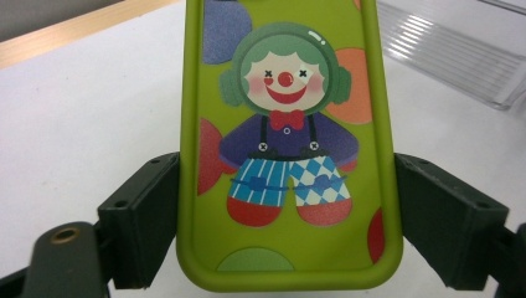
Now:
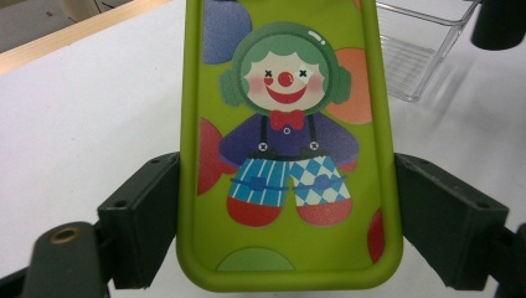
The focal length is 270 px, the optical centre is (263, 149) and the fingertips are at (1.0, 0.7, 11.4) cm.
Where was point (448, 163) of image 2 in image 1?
out of view
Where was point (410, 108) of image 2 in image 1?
[499, 117]
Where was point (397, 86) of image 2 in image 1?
[486, 92]
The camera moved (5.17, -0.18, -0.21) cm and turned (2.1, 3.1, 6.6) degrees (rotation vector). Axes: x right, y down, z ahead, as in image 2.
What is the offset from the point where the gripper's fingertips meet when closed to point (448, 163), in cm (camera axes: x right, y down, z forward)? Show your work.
Match in image 1: out of view, so can't triangulate
Estimated depth ≈ 21.1 cm
Right of the camera = (x - centre x) · depth / focal length = (448 - 263) · 21.1 / 270 = 14.5 cm
Down from the camera = (y - centre y) · depth / focal length = (163 - 149) · 21.1 / 270 = 1.1 cm
From the fingertips = (right, down, depth) - fingertips = (14.5, 1.1, 21.1) - (1.0, 0.7, 11.4) = (13.5, 0.4, 9.7) cm
Would the fingertips close on that exact spot? no
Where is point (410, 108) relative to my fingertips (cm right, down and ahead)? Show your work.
Match in image 1: (499, 117)
Lens distortion: small
With the camera's turn undone = (499, 117) rotated by (-2.1, -3.1, -6.6) degrees = (469, 103)
Parallax in x = 469 - 410 = 59 px
Pixels from centre = 469 - 263 = 206 px
Depth = (focal length · move right - pixels from centre · move ahead) / parallax = (270 · 5.17 - 206 · (-0.21)) / 59 = (1395.9 - (-43.26)) / 59 = 1439.16 / 59 = 24.4 cm
Right of the camera = (x - centre x) · depth / focal length = (410 - 263) · 24.4 / 270 = 13.3 cm
Down from the camera = (y - centre y) · depth / focal length = (108 - 149) · 24.4 / 270 = -3.7 cm
From the fingertips = (right, down, depth) - fingertips = (13.3, -3.7, 24.4) - (1.0, 0.7, 11.4) = (12.3, -4.4, 13.0) cm
Would the fingertips close on that exact spot? no
